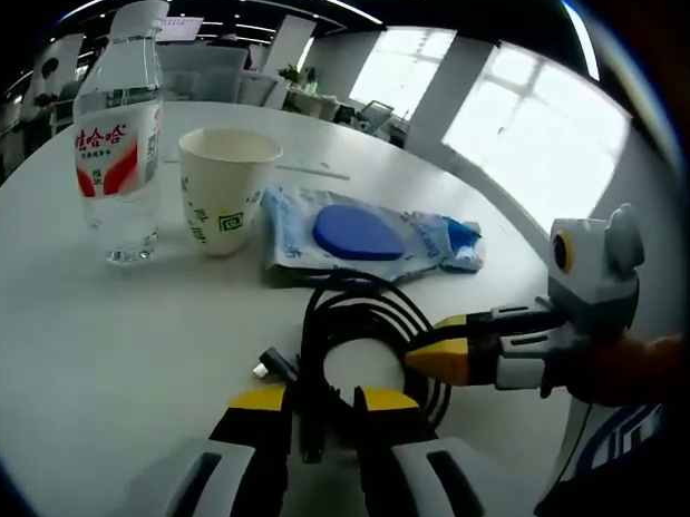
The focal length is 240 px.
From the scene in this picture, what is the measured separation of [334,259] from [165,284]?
0.14 metres

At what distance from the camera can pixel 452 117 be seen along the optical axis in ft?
7.07

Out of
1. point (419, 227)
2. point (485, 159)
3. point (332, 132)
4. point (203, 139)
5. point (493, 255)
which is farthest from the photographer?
point (485, 159)

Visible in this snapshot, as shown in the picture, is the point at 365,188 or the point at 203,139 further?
the point at 365,188

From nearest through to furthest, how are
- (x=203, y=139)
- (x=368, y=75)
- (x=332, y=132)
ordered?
(x=203, y=139) < (x=332, y=132) < (x=368, y=75)

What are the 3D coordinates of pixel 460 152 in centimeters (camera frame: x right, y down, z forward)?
(129.0, -120.4, 221.5)

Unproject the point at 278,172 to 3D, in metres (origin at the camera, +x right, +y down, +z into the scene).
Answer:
(-0.091, -0.120, 0.301)

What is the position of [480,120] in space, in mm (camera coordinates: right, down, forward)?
(1458, -1502, 1904)

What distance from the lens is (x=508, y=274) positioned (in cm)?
37.0

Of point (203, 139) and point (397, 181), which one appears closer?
point (203, 139)

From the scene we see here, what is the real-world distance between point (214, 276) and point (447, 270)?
0.26 metres

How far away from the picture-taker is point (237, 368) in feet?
0.39

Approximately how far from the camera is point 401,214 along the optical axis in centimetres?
29.9

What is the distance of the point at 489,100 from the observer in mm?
1733

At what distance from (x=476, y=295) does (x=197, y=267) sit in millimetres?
301

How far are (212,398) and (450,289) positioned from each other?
0.821ft

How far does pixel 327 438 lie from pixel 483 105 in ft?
9.49

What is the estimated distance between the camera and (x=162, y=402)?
0.273 ft

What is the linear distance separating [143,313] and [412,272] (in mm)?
242

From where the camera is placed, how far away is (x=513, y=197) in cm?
177.8

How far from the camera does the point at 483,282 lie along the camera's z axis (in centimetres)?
29.6

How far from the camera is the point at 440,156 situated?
2315 mm
